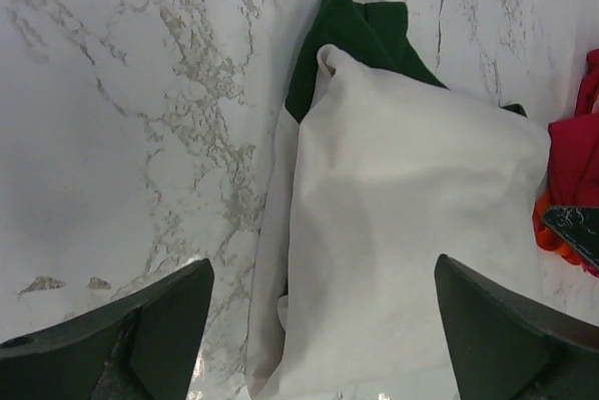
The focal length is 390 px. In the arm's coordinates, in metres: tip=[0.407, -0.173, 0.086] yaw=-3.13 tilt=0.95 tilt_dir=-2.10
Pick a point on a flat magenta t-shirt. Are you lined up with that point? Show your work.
Flat magenta t-shirt: at (591, 147)
Where the gripper would land if it went straight down: (240, 242)
Gap right in the image ≈ 0.364 m
Gap up in the image ≈ 0.064 m
Image right, in the arm's axes = (cos(yaw), sin(yaw)) = (cos(-3.13), sin(-3.13)) = (-1.000, -0.012)
Image up, in the arm's axes = (-sin(yaw), cos(yaw)) = (0.012, -1.000)
Move = gap right × image right + gap up × image up = 0.364 × (-1.000, -0.012) + 0.064 × (0.012, -1.000) = (-0.363, -0.068) m
New position = tip + move = (0.407, -0.173) + (-0.363, -0.068) = (0.044, -0.241) m
Length of the move = √((-0.363)² + (-0.068)²) = 0.369 m
Lined up (within 0.02 m)? 0.369 ≥ 0.02, so no
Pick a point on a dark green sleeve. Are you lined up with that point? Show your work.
Dark green sleeve: at (351, 37)
Where the gripper would land if it went straight down: (240, 242)
Gap right in the image ≈ 0.049 m
Gap up in the image ≈ 0.105 m
Image right, in the arm's axes = (cos(yaw), sin(yaw)) = (cos(-3.13), sin(-3.13)) = (-1.000, -0.012)
Image up, in the arm's axes = (-sin(yaw), cos(yaw)) = (0.012, -1.000)
Move = gap right × image right + gap up × image up = 0.049 × (-1.000, -0.012) + 0.105 × (0.012, -1.000) = (-0.048, -0.106) m
New position = tip + move = (0.407, -0.173) + (-0.048, -0.106) = (0.359, -0.279) m
Length of the move = √((-0.048)² + (-0.106)²) = 0.116 m
Lined up (within 0.02 m)? 0.116 ≥ 0.02, so no
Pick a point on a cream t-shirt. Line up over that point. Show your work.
Cream t-shirt: at (401, 228)
Where the gripper would land if it went straight down: (240, 242)
Gap right in the image ≈ 0.076 m
Gap up in the image ≈ 0.006 m
Image right, in the arm's axes = (cos(yaw), sin(yaw)) = (cos(-3.13), sin(-3.13)) = (-1.000, -0.012)
Image up, in the arm's axes = (-sin(yaw), cos(yaw)) = (0.012, -1.000)
Move = gap right × image right + gap up × image up = 0.076 × (-1.000, -0.012) + 0.006 × (0.012, -1.000) = (-0.076, -0.007) m
New position = tip + move = (0.407, -0.173) + (-0.076, -0.007) = (0.331, -0.180) m
Length of the move = √((-0.076)² + (-0.007)²) = 0.076 m
Lined up before moving (within 0.02 m)? 0.076 ≥ 0.02, so no
